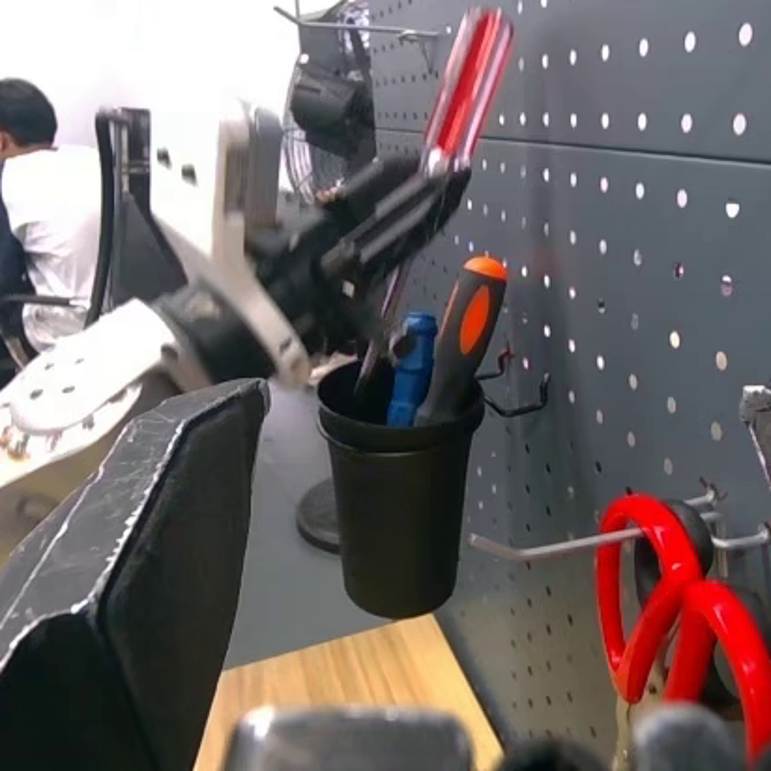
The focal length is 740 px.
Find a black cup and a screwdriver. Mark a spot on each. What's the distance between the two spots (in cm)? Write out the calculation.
Black cup: at (397, 476), depth ≈ 35.0 cm
Screwdriver: at (472, 311), depth ≈ 34.5 cm
Difference in the image plane ≈ 8.5 cm
Depth difference = 35.0 - 34.5 = 0.5 cm
Distance = sqrt(difference in the image plane^2 + depth difference^2) = sqrt(8.5^2 + 0.5^2) = 8.5 cm
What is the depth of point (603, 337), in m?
0.300
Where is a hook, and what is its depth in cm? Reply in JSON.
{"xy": [543, 388], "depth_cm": 35.7}
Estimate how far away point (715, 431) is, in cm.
24.1
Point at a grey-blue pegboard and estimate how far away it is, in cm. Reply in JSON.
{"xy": [706, 242], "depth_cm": 23.5}
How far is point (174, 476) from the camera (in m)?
0.073
